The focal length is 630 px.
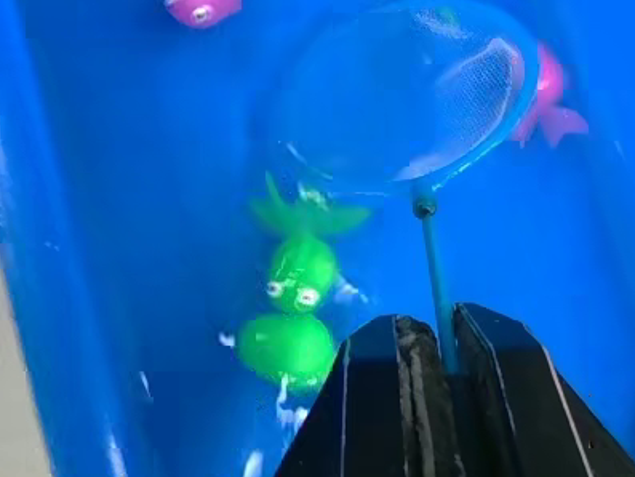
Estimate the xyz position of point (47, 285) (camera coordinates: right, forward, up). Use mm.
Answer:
(-43, 104, -8)

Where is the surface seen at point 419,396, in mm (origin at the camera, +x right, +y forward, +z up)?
(12, 70, -18)

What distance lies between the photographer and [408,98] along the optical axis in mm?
168

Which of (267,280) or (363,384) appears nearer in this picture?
(363,384)

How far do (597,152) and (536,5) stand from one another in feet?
0.185

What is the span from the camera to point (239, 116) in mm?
181

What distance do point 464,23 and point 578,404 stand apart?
0.418 ft

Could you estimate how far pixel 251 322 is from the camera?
0.160 metres

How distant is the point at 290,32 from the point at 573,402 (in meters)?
0.153

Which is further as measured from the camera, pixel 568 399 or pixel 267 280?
pixel 267 280

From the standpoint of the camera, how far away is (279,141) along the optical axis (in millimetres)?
180

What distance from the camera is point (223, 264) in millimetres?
168

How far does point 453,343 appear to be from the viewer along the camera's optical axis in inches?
3.48

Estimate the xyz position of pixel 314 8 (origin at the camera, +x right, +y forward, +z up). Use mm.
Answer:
(-1, 195, 70)

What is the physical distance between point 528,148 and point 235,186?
0.331ft

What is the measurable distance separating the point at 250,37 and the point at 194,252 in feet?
0.217

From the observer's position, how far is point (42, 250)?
106mm

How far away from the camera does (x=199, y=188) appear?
17.2 cm

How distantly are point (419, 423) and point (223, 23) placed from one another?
149 mm

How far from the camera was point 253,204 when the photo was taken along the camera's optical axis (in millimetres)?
174

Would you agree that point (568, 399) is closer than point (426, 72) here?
Yes
